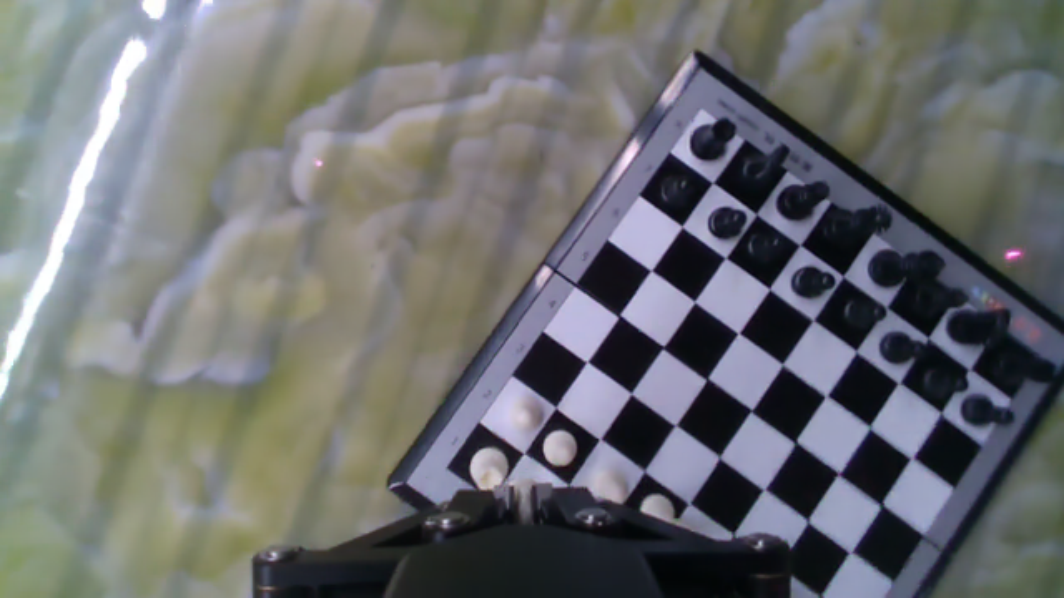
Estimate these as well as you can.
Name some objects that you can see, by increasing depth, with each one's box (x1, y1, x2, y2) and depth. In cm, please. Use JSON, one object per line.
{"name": "white chess piece", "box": [470, 447, 509, 490], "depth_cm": 30.0}
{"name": "black chess piece", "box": [690, 120, 736, 161], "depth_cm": 30.2}
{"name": "white chess piece", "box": [544, 430, 577, 467], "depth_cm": 30.2}
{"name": "black chess piece", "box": [743, 145, 790, 183], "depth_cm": 30.2}
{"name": "black chess piece", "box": [708, 208, 748, 239], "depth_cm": 30.3}
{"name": "white chess piece", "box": [510, 395, 544, 432], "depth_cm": 30.4}
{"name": "white chess piece", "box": [589, 470, 628, 503], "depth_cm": 30.5}
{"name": "white chess piece", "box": [640, 493, 677, 522], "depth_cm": 30.5}
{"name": "black chess piece", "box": [776, 183, 830, 221], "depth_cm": 30.6}
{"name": "black chess piece", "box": [791, 266, 836, 299], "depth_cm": 30.8}
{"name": "black chess piece", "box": [825, 206, 893, 246], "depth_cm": 30.9}
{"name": "black chess piece", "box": [746, 233, 785, 264], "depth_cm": 30.9}
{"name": "black chess piece", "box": [660, 174, 698, 208], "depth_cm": 31.0}
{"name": "black and white chessboard", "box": [391, 55, 1064, 598], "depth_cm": 31.2}
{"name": "black chess piece", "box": [879, 332, 924, 364], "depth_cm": 31.2}
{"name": "black chess piece", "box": [843, 299, 886, 331], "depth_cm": 31.2}
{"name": "black chess piece", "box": [868, 249, 906, 287], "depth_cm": 31.5}
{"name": "black chess piece", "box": [946, 309, 1011, 346], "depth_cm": 31.5}
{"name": "black chess piece", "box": [921, 367, 968, 405], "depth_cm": 31.5}
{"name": "black chess piece", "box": [961, 395, 1014, 427], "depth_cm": 31.6}

